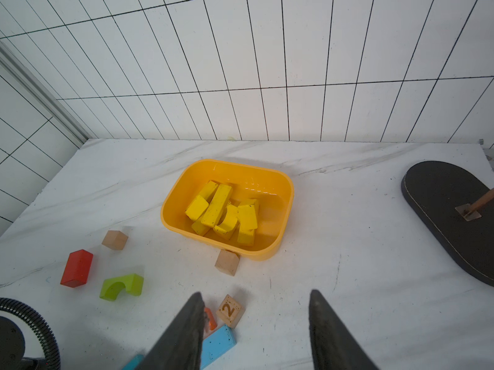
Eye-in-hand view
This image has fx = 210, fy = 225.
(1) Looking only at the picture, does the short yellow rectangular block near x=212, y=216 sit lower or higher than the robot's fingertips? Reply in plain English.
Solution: The short yellow rectangular block near x=212, y=216 is higher in the picture.
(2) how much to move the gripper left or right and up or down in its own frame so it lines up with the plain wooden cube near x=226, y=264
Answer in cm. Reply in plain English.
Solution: Aligning the claw with the plain wooden cube near x=226, y=264 in the gripper's own frame takes 4.9 cm to the left and 18.6 cm down.
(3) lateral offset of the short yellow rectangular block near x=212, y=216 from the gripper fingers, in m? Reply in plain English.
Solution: Lining my fingers up with the short yellow rectangular block near x=212, y=216 takes a sideways move of 0.086 m to the left.
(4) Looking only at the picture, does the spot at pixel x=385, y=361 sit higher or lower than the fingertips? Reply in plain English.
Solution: The spot at pixel x=385, y=361 is lower in the picture.
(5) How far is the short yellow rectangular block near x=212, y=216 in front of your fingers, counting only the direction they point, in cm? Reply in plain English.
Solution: In the gripper's forward direction, the gap from the tips to the short yellow rectangular block near x=212, y=216 measures 27.8 cm.
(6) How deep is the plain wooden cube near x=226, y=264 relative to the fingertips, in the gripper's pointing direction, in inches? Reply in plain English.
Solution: Counting only the direction the gripper points, the plain wooden cube near x=226, y=264 is ahead of the jaw tips by 7.8 in.
